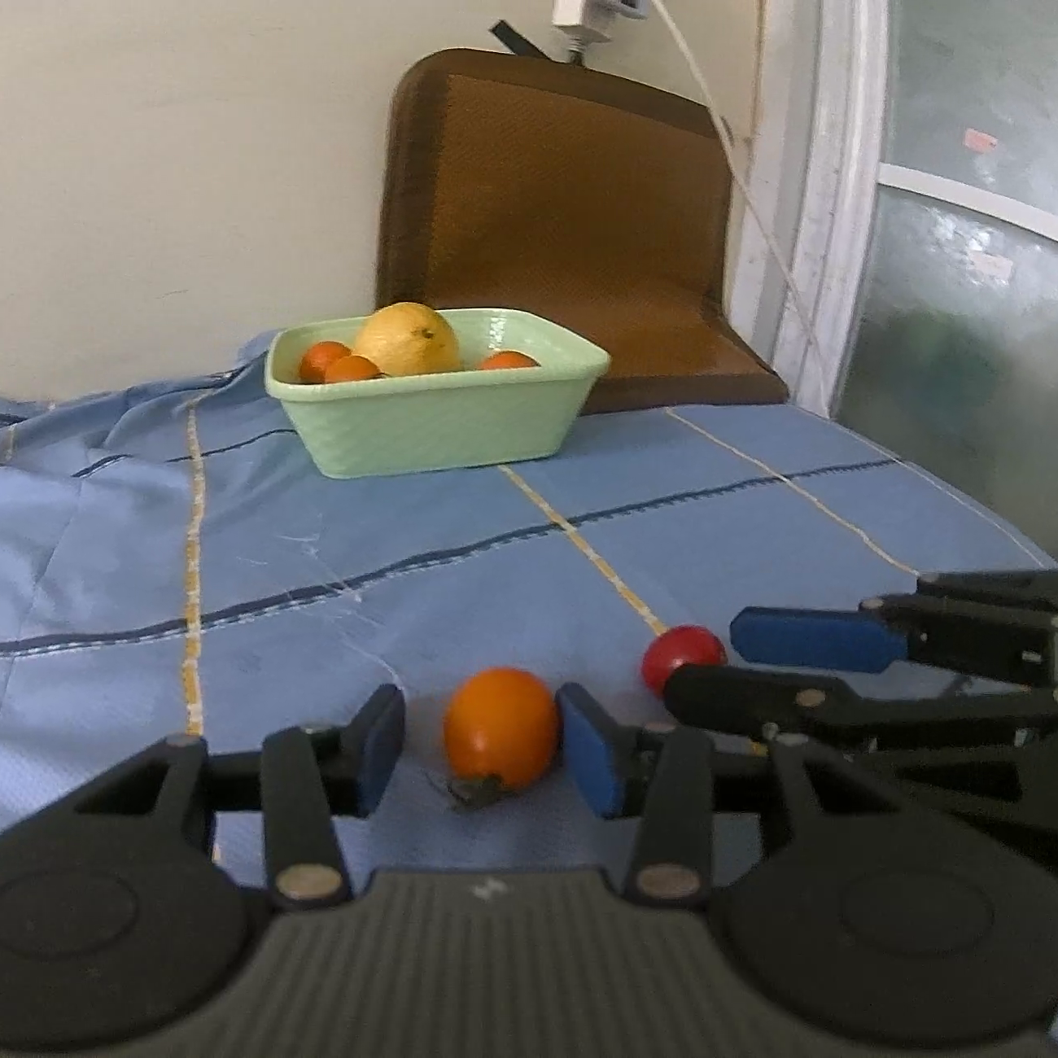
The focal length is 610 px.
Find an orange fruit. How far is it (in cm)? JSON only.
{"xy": [502, 729], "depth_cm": 13.6}
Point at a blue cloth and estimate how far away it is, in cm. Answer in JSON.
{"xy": [67, 554], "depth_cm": 21.9}
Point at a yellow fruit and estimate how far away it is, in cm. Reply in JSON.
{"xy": [408, 340], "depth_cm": 31.9}
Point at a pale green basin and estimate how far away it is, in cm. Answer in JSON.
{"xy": [441, 424], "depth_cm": 27.8}
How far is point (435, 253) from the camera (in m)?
0.419
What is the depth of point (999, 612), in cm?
12.2
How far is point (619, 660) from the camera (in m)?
0.194
